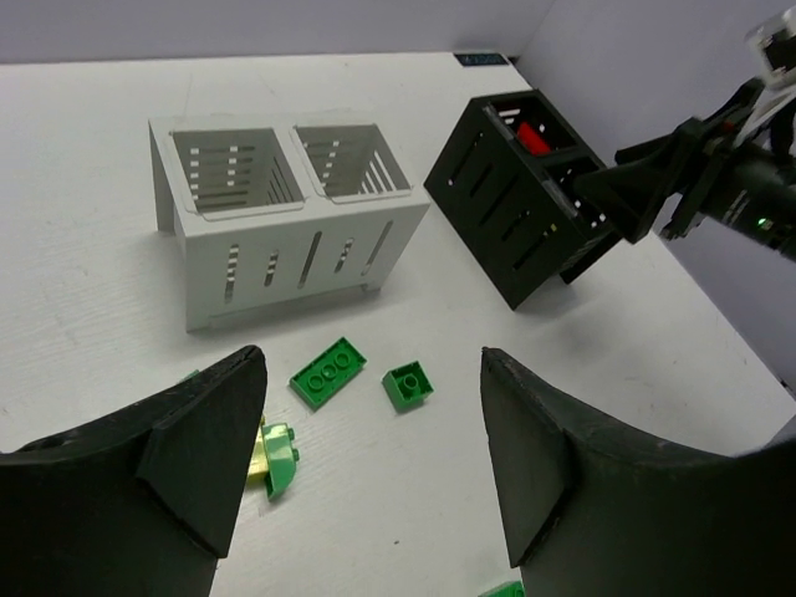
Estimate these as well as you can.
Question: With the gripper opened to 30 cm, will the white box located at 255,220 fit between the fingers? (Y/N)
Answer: Y

